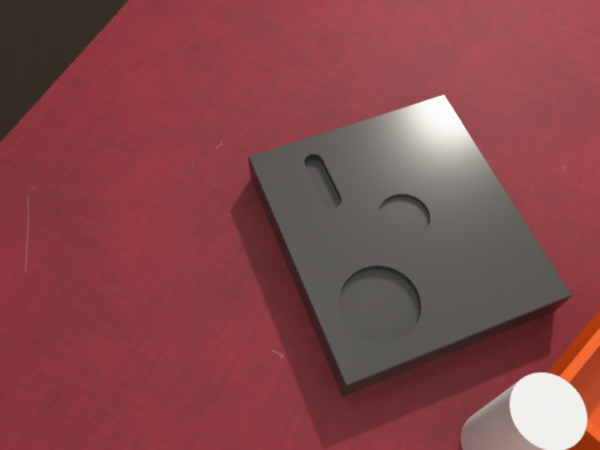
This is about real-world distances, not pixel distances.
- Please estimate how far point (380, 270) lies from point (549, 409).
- Approximately 12.6 centimeters.
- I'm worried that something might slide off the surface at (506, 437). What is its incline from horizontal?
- Approximately 90°.
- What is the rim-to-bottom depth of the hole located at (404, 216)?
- Approximately 0.3 centimeters.
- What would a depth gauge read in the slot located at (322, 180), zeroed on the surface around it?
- Approximately 0.6 centimeters.
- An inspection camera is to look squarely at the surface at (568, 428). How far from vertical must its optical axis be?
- Approximately 0°.
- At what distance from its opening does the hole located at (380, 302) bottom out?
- Approximately 0.5 centimeters.
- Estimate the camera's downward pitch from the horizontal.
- Approximately 62°.
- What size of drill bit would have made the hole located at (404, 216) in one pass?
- Approximately 3.1 centimeters.
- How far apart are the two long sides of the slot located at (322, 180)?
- Approximately 1.2 centimeters.
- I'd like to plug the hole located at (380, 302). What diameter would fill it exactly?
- Approximately 4.6 centimeters.
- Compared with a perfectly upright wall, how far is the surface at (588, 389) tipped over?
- Approximately 90°.
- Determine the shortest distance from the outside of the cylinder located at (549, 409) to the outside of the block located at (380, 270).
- Approximately 3.5 centimeters.
